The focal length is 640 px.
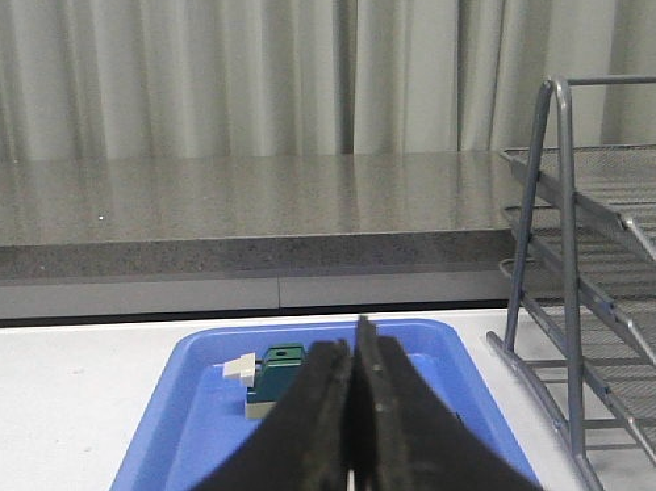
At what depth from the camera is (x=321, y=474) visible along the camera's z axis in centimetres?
7.4

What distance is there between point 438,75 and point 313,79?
248mm

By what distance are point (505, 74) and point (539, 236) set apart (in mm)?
834

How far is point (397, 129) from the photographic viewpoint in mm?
1312

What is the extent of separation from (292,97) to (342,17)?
7.32 inches

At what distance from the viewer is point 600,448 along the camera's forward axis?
1.573 ft

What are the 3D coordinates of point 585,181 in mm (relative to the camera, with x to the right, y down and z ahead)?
(254, -63, 628)

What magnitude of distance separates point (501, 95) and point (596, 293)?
0.96 meters

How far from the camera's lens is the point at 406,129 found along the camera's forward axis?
1293mm

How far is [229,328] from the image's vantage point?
63.5 centimetres

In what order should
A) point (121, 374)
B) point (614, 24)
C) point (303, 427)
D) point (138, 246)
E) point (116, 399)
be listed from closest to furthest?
1. point (303, 427)
2. point (116, 399)
3. point (121, 374)
4. point (138, 246)
5. point (614, 24)

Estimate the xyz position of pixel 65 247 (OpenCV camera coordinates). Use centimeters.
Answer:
(-28.4, 0.2, 71.4)

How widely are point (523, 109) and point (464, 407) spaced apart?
94.8cm

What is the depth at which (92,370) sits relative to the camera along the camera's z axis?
62.7 centimetres

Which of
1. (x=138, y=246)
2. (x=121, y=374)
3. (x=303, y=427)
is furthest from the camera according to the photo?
(x=138, y=246)

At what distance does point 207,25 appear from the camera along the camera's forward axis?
1258 millimetres

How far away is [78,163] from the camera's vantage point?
4.170ft

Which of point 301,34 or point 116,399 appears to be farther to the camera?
point 301,34

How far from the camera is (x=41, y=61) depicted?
125.4cm

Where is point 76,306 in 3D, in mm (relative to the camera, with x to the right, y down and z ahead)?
(-281, 68, 741)

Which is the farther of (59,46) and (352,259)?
(59,46)

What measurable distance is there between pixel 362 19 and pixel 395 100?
6.73 inches

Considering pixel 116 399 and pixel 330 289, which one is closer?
pixel 116 399
